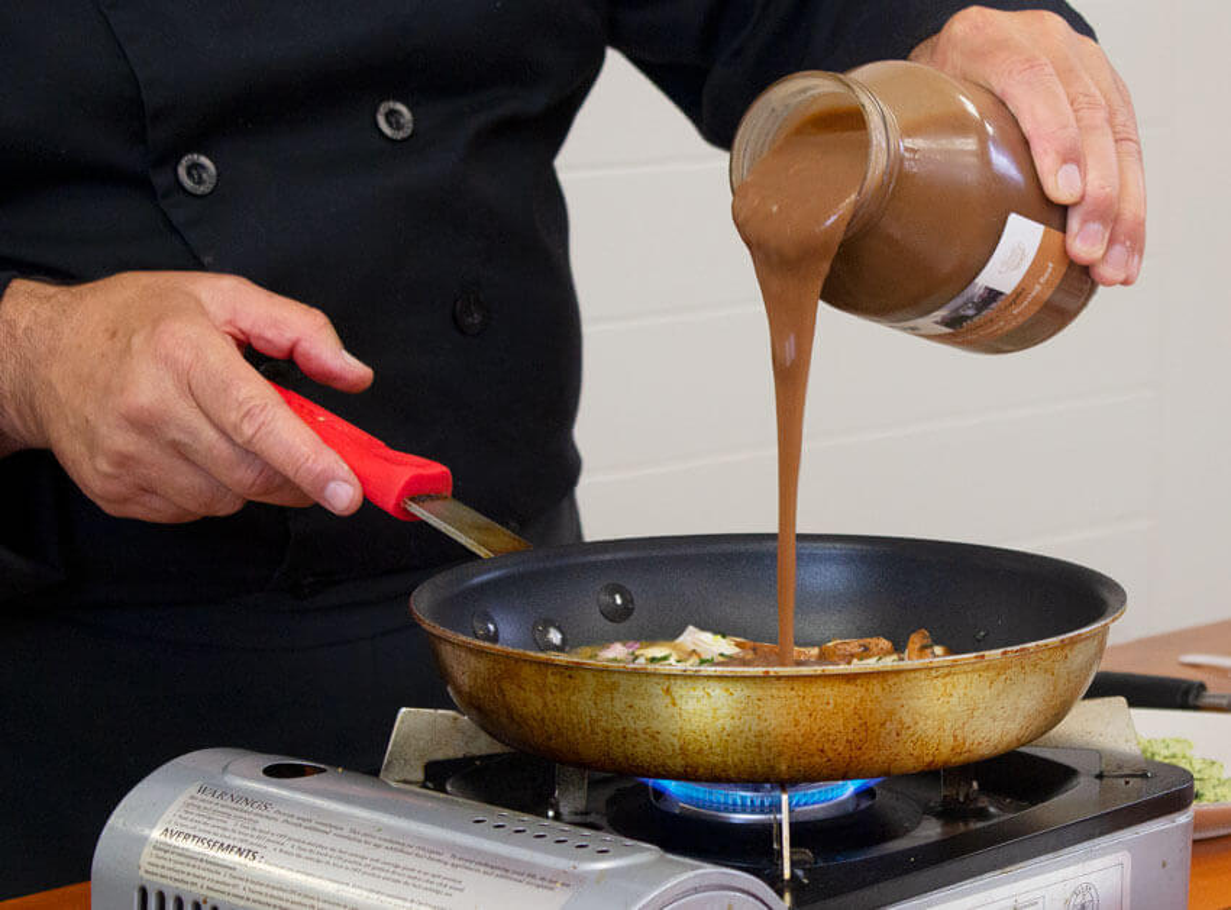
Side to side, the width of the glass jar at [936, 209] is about 110mm.
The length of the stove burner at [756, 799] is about 91mm.
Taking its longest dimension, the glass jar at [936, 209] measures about 155mm.
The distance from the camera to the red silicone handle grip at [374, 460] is 1108mm.
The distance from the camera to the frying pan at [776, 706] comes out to 934mm.
